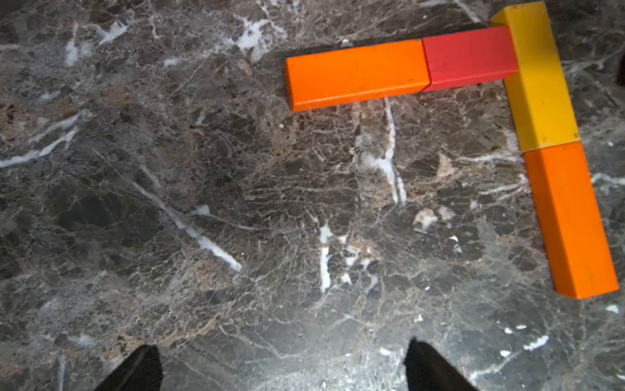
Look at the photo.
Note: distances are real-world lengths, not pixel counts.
> Compute the norm of the vector from the spot at pixel (154, 157) to the spot at pixel (473, 47).
21.6 centimetres
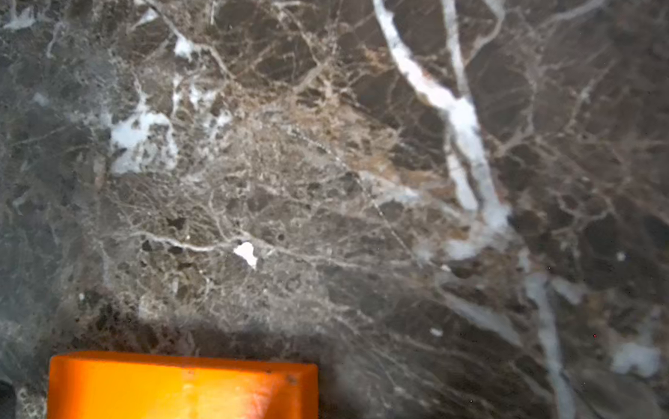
> Compute the norm of the vector from the spot at pixel (568, 293) to the spot at pixel (343, 119).
7.2 centimetres
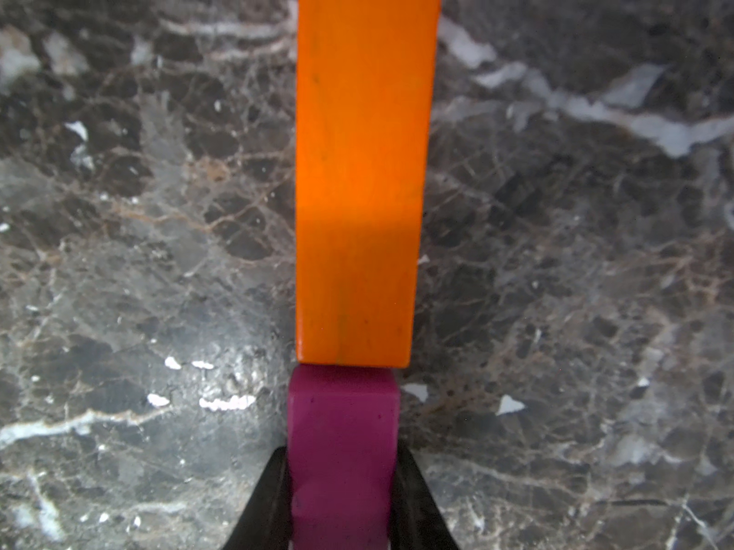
> Compute the norm of the vector from the spot at pixel (29, 128) to the spot at pixel (223, 525).
12.6 centimetres
